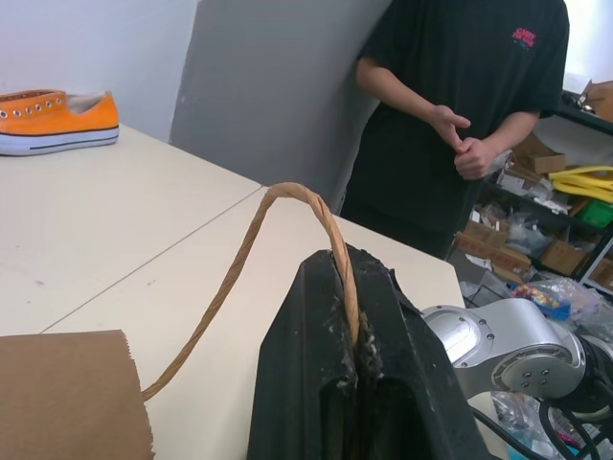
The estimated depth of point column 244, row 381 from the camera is 291mm.
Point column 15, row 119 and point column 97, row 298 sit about 316mm from each other.
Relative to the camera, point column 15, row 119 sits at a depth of 471mm.
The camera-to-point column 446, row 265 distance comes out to 658mm.
